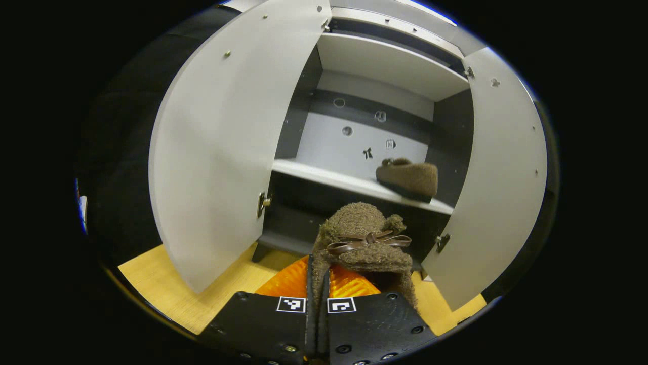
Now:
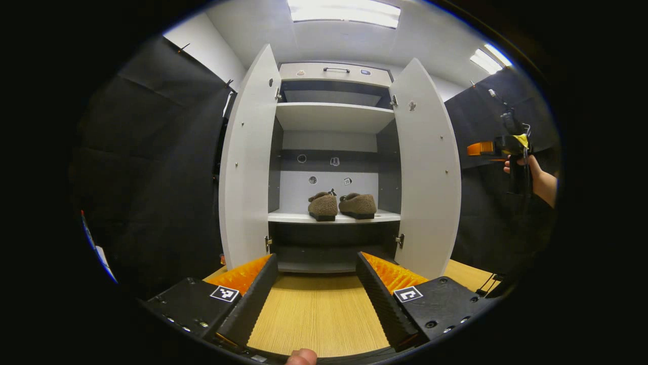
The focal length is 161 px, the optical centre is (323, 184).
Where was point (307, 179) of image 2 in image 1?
[340, 129]
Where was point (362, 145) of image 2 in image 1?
[417, 109]
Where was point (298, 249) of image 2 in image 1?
[303, 217]
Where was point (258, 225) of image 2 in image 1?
[252, 172]
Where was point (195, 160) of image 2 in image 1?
hidden
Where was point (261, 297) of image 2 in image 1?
on the gripper
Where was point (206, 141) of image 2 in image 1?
hidden
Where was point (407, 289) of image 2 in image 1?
on the gripper
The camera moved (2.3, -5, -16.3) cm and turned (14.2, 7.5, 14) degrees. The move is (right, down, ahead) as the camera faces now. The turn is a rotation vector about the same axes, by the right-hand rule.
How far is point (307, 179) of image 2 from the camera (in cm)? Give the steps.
Match in image 1: (340, 129)
Lens distortion: too large to triangulate
Depth by eye ≈ 74.2 cm
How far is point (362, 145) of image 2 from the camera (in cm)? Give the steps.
Match in image 1: (417, 109)
Lens distortion: too large to triangulate
Depth by eye ≈ 74.7 cm
